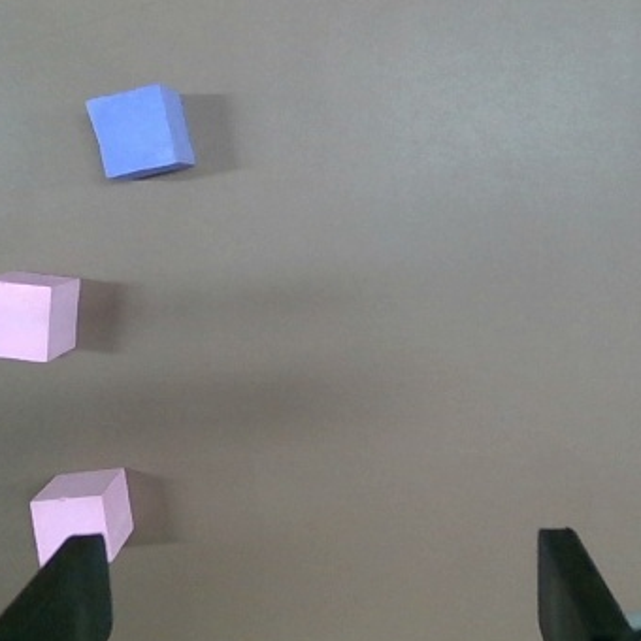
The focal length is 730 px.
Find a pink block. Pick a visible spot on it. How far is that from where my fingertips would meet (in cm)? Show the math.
Where the fingertips would meet: pixel (326, 540), depth ~ 16.4 cm
Pink block: pixel (82, 513), depth ~ 59.7 cm
Ahead = object depth - fingertip depth = 59.7 - 16.4 = 43.3 cm
Right of the fingertips ~ -23.0 cm
Down from the fingertips ~ 13.7 cm
Total distance = sqrt(ahead**2 + right**2 + down**2) = sqrt(43.3**2 + (-23.0)**2 + 13.7**2) = 50.9 cm
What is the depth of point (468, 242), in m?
0.627
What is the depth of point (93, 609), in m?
0.142
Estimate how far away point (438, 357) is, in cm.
64.0
